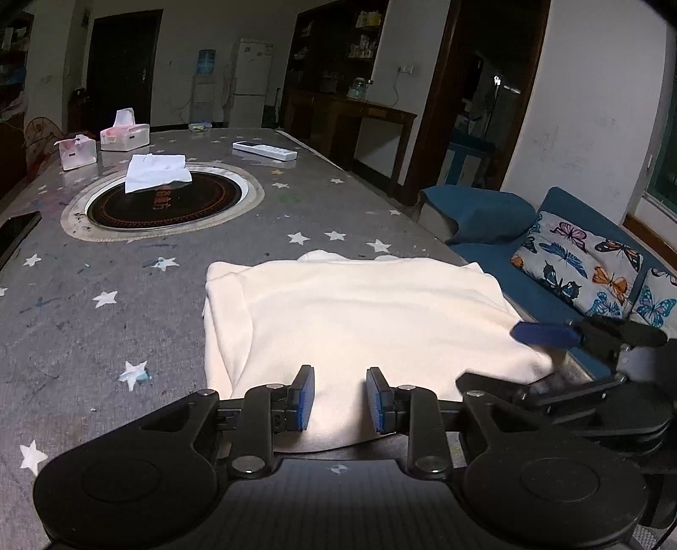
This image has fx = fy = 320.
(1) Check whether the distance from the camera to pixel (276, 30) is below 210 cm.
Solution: no
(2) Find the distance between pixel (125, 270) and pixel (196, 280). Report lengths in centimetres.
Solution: 7.6 cm
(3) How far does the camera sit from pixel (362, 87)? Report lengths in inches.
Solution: 91.7 in
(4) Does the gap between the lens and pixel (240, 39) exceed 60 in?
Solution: yes
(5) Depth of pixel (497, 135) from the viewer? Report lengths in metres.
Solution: 3.042 m
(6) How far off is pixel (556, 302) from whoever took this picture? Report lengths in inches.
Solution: 40.1 in
